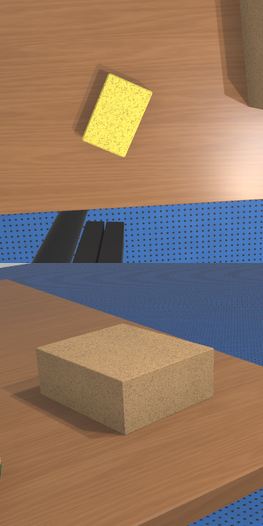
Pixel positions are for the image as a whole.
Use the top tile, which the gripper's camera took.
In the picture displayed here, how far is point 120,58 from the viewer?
1.311 feet

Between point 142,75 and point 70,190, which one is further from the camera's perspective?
point 70,190

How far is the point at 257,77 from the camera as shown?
0.368 meters

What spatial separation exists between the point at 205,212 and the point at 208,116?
30.69 inches

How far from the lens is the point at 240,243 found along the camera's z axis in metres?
1.119

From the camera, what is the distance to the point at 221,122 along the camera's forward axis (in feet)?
1.366

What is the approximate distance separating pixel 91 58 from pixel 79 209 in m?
0.227

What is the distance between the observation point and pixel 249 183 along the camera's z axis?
0.433 metres

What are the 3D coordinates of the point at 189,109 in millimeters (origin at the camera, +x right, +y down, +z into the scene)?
(85, -32, 413)

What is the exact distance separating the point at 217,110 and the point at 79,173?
225 millimetres

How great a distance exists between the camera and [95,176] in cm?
42.9

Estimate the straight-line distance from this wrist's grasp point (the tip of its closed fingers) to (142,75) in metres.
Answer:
0.320

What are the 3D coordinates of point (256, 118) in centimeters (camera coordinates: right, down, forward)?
(18.5, -2.0, 41.6)

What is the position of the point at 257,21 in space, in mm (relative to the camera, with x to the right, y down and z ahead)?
(155, -135, 344)

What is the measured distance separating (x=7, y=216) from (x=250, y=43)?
105.3cm

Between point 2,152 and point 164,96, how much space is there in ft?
0.827

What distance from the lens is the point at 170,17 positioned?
0.391 m

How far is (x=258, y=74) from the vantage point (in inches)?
14.38

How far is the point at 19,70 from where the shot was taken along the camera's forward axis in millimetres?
401

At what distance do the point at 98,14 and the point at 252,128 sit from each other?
276 millimetres

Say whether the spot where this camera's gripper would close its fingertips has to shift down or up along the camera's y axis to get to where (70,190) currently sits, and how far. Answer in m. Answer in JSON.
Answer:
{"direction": "down", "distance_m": 0.051}
